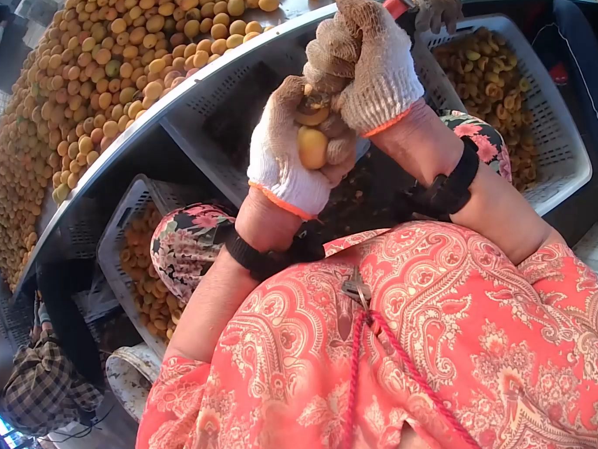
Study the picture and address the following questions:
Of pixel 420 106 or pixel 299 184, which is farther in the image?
pixel 299 184

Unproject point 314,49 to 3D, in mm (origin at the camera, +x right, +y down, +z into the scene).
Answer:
(8, -146, 189)

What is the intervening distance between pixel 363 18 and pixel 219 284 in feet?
0.844

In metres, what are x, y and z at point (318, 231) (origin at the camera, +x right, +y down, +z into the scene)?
(0.056, 0.021, 0.783)

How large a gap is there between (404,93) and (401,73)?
16mm

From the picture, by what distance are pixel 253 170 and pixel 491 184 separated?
209 millimetres

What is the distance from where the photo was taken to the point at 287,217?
0.239 meters

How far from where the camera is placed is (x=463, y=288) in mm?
146

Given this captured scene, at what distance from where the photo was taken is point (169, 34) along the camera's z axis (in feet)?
1.500

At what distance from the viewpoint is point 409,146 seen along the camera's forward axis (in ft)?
0.636

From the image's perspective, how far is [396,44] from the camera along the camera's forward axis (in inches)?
5.99

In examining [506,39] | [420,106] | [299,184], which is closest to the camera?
[420,106]

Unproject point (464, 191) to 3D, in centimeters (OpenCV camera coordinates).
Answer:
(13.7, -2.7, 19.2)

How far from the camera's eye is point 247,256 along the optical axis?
23.4 centimetres

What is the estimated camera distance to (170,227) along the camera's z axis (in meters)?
0.377

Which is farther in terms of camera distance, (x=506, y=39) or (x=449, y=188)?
(x=506, y=39)

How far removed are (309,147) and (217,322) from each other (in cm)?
18.1

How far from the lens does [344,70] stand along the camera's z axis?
0.187m

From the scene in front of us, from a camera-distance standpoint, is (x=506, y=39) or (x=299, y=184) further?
(x=506, y=39)

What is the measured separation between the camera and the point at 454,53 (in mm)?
523

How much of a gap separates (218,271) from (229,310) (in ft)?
0.126

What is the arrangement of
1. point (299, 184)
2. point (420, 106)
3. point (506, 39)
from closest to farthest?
point (420, 106) < point (299, 184) < point (506, 39)

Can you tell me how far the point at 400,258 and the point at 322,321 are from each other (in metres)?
0.077
